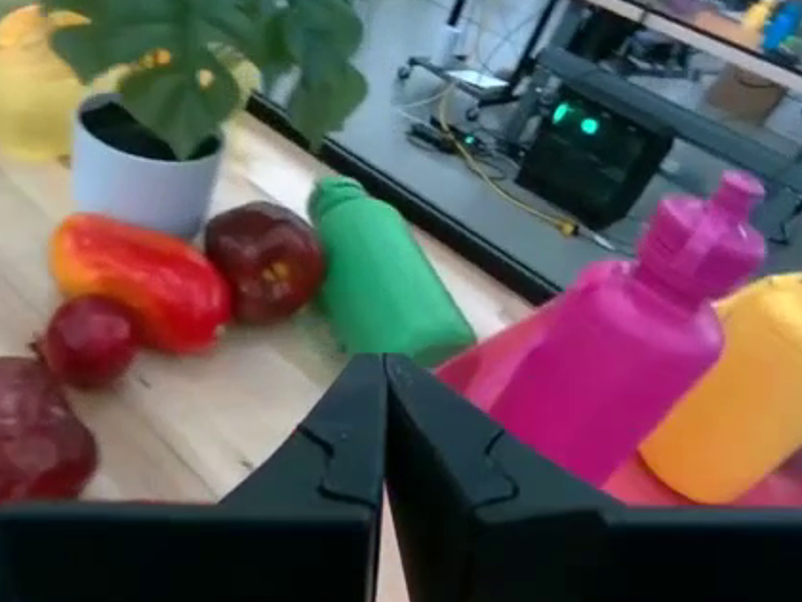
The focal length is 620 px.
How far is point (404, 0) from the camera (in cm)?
528.6
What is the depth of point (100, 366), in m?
0.311
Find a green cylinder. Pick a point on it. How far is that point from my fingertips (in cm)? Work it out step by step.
Where the fingertips would meet: pixel (381, 377), depth ≈ 10.9 cm
Green cylinder: pixel (387, 303), depth ≈ 36.3 cm
Ahead = object depth - fingertip depth = 36.3 - 10.9 = 25.4 cm
Right of the fingertips ≈ 2.8 cm
Down from the fingertips ≈ 0.0 cm
Straight-line distance = √(ahead² + right² + down²) = √(25.4² + 2.8² + 0.0²) = 25.6 cm
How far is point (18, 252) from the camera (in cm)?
39.1
